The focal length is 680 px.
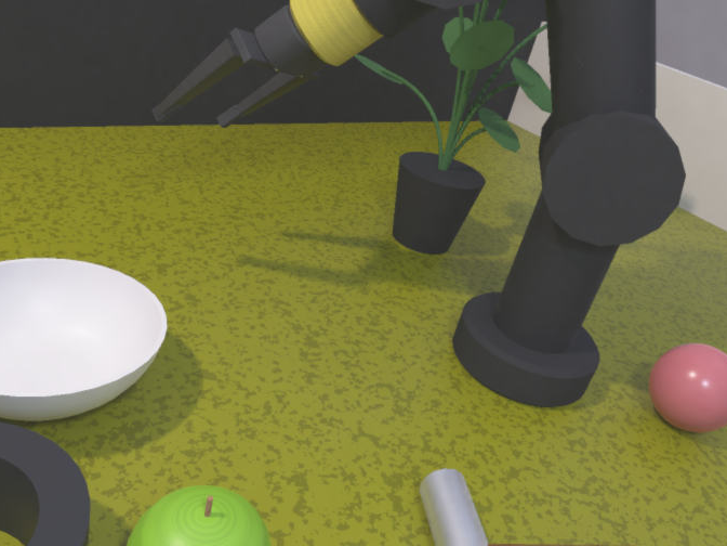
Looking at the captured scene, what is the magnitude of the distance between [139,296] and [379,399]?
17.4 cm

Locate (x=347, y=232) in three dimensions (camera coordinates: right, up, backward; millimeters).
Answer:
(-16, 41, -681)

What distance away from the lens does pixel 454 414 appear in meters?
0.473

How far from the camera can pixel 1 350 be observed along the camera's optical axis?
1.364 feet

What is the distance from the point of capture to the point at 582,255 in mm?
462

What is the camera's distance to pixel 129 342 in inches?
16.98

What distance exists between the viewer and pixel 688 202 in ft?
3.328

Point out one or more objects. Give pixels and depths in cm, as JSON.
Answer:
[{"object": "bowl", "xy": [36, 336], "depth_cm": 43.3}, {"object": "ball", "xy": [697, 388], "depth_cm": 48.5}]

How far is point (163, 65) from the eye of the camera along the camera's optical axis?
30.49 inches

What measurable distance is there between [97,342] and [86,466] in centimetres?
9.8

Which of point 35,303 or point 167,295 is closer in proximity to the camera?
point 35,303

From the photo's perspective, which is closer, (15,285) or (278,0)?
(15,285)

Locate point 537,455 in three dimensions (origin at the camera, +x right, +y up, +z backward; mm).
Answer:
(117, -123, -455)

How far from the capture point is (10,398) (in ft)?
1.094

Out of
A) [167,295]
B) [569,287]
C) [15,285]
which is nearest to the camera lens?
[15,285]

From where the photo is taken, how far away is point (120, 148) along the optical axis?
726 mm

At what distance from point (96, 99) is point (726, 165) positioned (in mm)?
841

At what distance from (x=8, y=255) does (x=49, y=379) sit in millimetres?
153
